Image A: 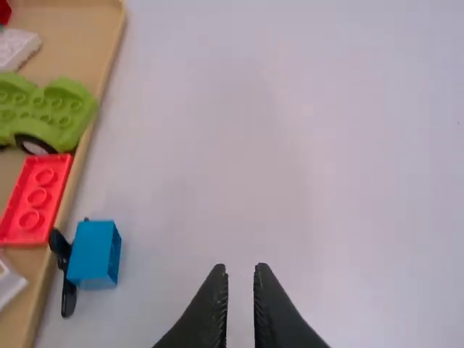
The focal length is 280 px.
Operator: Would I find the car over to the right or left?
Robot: Left.
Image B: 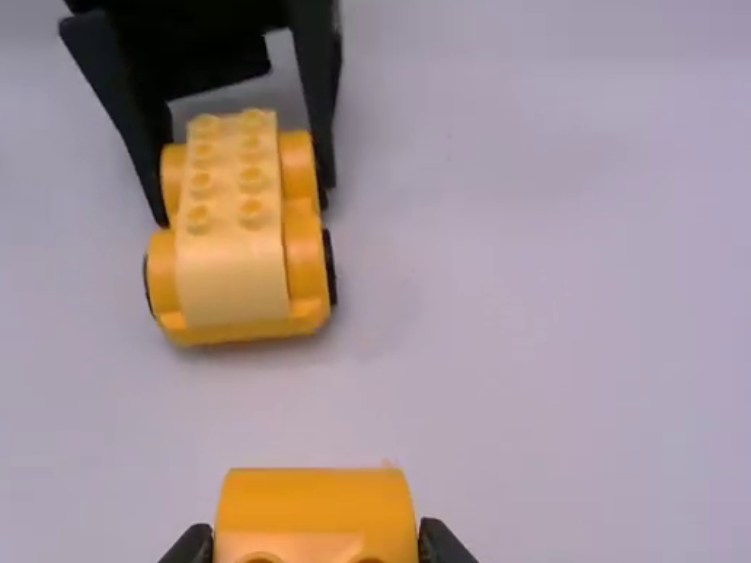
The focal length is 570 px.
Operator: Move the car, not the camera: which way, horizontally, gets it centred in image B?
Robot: Right.
